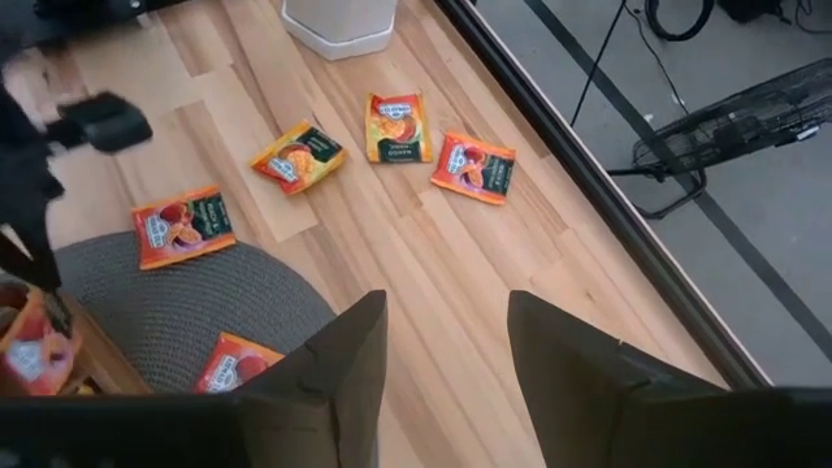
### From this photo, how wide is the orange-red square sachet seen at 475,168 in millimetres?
74

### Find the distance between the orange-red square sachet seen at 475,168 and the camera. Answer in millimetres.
427

